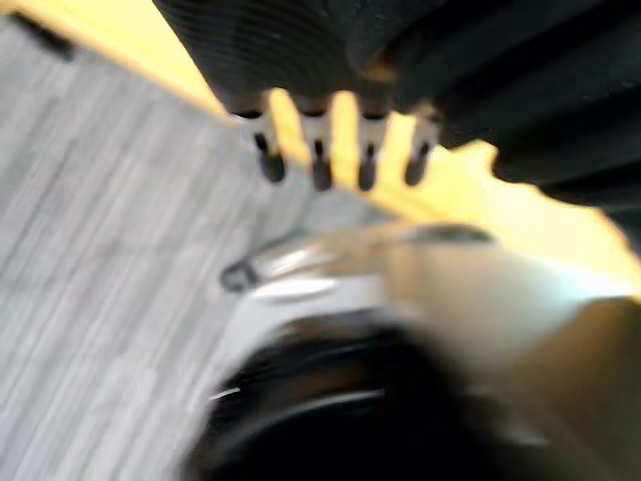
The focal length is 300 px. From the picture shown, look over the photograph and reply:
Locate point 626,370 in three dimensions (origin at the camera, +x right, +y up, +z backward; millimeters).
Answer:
(106, -43, -107)

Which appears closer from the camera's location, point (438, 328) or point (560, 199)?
point (560, 199)

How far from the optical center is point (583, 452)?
3.55 inches

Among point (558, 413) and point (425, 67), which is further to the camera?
point (558, 413)

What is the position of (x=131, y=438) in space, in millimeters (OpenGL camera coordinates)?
(-332, -315, -505)

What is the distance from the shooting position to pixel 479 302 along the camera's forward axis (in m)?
0.146

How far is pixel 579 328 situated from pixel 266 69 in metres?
0.147

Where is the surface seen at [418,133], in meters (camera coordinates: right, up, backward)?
(0.032, 0.042, -0.111)

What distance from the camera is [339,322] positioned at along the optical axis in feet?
0.503

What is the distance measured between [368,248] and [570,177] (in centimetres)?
13.8

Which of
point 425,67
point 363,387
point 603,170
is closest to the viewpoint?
point 425,67

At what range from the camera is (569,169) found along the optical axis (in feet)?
0.261

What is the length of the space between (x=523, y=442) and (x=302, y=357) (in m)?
0.088

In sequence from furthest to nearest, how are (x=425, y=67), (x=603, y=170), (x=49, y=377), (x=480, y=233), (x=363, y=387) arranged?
(x=49, y=377) > (x=480, y=233) > (x=363, y=387) > (x=603, y=170) > (x=425, y=67)

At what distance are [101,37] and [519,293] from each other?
0.450 m

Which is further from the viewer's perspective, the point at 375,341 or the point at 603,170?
the point at 375,341

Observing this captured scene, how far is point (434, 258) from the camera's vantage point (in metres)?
0.191

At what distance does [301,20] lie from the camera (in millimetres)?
66

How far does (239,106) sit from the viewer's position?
0.097 meters

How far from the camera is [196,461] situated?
0.116 metres

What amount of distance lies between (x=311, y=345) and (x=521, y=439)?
0.087 meters

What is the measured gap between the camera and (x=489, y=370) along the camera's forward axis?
0.372 feet

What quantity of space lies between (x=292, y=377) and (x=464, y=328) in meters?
0.078
